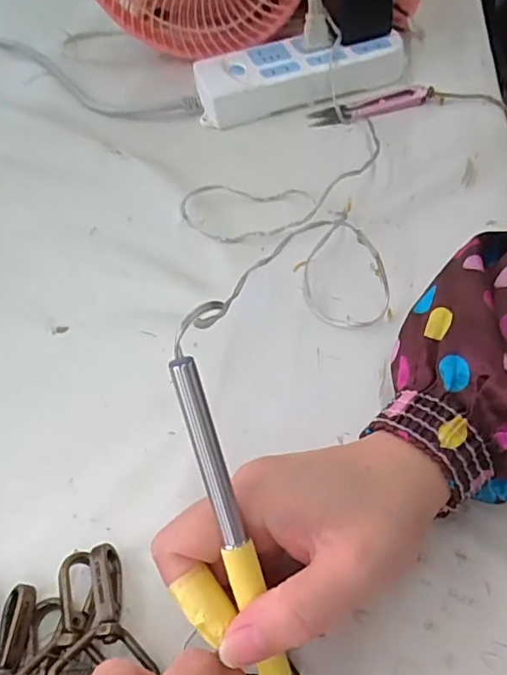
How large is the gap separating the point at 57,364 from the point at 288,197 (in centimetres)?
20.2

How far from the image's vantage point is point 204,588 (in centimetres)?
19.0

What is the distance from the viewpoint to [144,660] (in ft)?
0.76

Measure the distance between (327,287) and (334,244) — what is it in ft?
0.11

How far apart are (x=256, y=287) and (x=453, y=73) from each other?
317 mm

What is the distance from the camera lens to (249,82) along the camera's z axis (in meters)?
0.51

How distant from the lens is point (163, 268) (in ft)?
1.32

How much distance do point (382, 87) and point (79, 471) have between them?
0.41 metres

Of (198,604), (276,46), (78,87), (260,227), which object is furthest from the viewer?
(78,87)

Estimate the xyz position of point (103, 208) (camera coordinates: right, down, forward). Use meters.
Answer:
(-0.111, -0.095, 0.451)

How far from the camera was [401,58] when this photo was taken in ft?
1.66

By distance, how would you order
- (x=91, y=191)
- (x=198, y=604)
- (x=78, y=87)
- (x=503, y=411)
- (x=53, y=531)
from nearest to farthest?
(x=198, y=604)
(x=503, y=411)
(x=53, y=531)
(x=91, y=191)
(x=78, y=87)

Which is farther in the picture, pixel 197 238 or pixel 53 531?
pixel 197 238

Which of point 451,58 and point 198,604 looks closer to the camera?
point 198,604

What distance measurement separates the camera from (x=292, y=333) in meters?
0.34

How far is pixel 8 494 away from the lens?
0.992 ft

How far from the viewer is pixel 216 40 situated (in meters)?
0.58

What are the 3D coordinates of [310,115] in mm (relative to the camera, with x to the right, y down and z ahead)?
(52, -192, 509)

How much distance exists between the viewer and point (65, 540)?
277 millimetres

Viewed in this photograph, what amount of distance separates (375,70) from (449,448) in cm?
40.2

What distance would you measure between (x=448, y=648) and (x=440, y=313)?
0.478ft

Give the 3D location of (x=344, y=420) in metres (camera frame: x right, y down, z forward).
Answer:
(0.050, 0.045, 0.299)

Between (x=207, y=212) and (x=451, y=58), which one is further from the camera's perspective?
(x=451, y=58)
